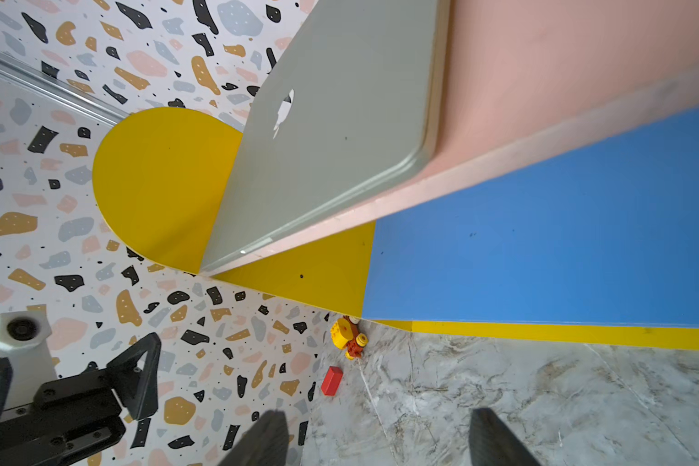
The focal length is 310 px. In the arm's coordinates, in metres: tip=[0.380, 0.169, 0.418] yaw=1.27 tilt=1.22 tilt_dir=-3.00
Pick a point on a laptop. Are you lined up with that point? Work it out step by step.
Laptop: pixel (336, 132)
Going straight down, the gripper lands at: (671, 447)
Error right in the image: about -0.010 m
Error up in the image: about 0.116 m
Image right, in the arm's axes = (cos(yaw), sin(yaw)) = (cos(1.27), sin(1.27)) = (0.296, 0.955)
Image up, in the arm's axes = (-sin(yaw), cos(yaw)) = (-0.955, 0.296)
Move = error right * image right + error up * image up = -0.010 * (0.296, 0.955) + 0.116 * (-0.955, 0.296) = (-0.114, 0.025) m
Target = tip + move = (0.380, 0.169) + (-0.114, 0.025) = (0.266, 0.194) m
Distance to move = sqrt((-0.114)^2 + 0.025^2) = 0.117 m
Lined up (within 0.02 m)? 0.117 >= 0.02, so no
